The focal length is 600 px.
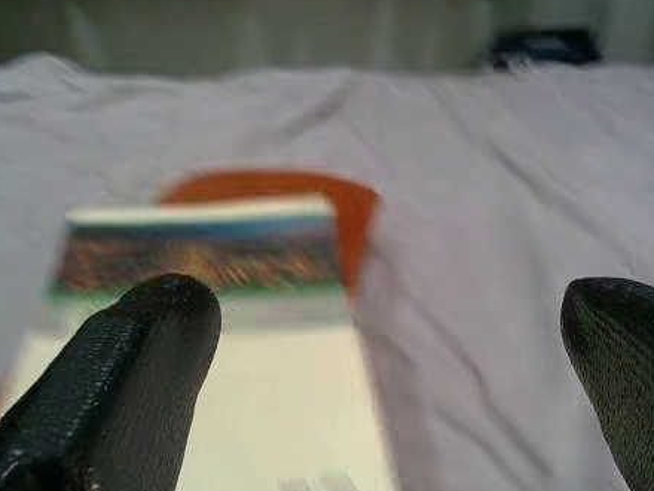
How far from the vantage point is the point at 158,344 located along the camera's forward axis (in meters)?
0.08

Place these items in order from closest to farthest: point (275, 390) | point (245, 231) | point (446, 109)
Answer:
point (275, 390) → point (245, 231) → point (446, 109)

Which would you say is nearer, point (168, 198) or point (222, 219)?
point (222, 219)

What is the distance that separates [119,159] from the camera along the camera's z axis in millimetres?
860

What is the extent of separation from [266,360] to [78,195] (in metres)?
0.52

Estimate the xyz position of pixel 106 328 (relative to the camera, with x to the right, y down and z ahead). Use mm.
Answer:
(-28, 11, 78)

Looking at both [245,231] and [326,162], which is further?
[326,162]

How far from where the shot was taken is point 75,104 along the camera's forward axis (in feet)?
3.33

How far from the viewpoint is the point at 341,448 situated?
321 millimetres

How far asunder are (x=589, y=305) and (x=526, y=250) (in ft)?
1.88

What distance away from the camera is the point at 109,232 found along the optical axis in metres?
0.47

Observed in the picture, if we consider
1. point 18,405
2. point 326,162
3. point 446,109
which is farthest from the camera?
point 446,109

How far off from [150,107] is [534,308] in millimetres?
710

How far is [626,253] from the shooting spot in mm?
628

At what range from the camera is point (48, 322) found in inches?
15.28

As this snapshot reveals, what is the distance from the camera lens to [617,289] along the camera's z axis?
0.293ft

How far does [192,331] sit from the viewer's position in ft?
0.31

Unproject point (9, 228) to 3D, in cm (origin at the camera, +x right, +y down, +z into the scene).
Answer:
(-37.1, -1.9, 72.2)

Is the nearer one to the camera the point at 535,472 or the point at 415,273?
the point at 535,472

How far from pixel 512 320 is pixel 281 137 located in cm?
48.2

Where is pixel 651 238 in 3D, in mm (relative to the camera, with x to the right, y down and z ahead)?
(356, -7, 651)

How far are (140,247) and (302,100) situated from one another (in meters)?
0.61

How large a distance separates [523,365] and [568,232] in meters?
0.23
